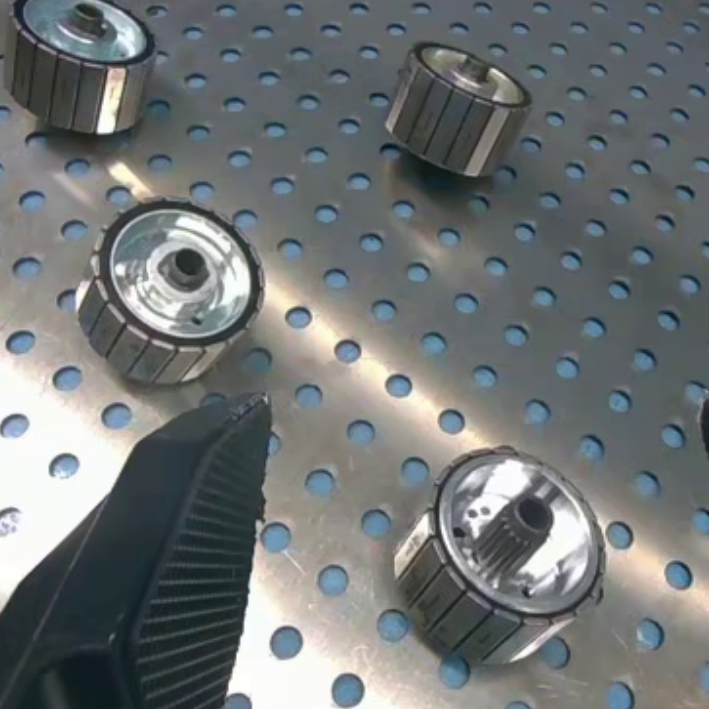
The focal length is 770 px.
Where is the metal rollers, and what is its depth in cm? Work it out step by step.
Location: (500, 561)
Edge pixels: (423, 630), (570, 482)
Span in pixels = sqrt((570 - 423)**2 + (630 - 482)**2) = 209 px
Real span ~ 4.3 cm
Depth = focal length * real span / span in pixels = 770 * 4.3 / 209 = 15.8 cm
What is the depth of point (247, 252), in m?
0.180
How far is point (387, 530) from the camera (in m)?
0.175
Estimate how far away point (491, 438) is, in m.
0.191
